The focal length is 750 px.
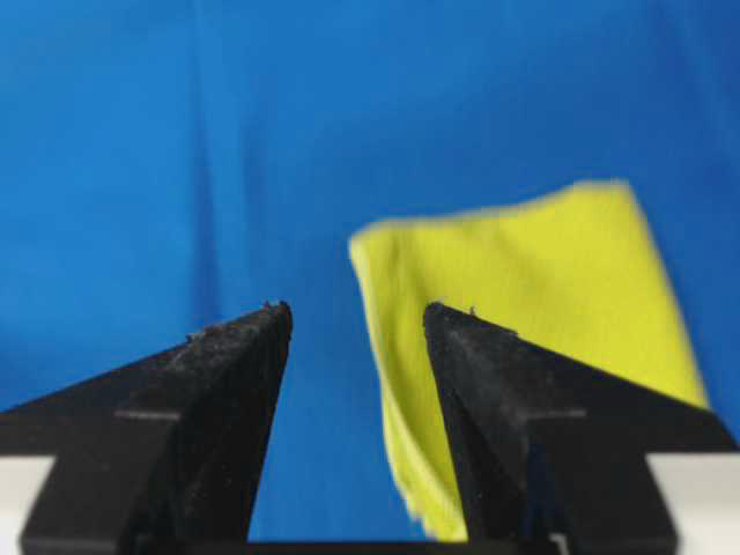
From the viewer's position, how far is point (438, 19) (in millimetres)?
439

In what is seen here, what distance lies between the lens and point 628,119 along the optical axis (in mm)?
400

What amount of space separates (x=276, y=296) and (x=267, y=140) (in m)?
0.096

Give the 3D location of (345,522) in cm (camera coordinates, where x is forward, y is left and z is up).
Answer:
(33.2, 0.9, -10.3)

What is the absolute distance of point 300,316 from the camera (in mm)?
375

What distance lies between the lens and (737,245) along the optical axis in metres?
0.365

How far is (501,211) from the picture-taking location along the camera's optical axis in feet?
1.265

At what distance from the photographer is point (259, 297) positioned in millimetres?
381

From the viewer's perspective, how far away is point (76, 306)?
1.279ft

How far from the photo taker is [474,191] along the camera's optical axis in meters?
0.393

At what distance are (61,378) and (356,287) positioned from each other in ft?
0.504

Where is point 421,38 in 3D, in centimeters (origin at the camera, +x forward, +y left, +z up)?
(43.6, -3.3, 14.5)

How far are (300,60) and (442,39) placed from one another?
83mm

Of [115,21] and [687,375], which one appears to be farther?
[115,21]

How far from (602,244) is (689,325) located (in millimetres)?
55

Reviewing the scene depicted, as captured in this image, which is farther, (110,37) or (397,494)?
(110,37)

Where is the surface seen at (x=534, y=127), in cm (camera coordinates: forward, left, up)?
(40.5, -9.1, 8.6)

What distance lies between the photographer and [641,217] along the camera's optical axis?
1.228 feet

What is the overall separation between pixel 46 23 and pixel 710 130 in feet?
1.308

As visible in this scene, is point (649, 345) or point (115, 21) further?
point (115, 21)

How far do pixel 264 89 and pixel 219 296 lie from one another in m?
0.130
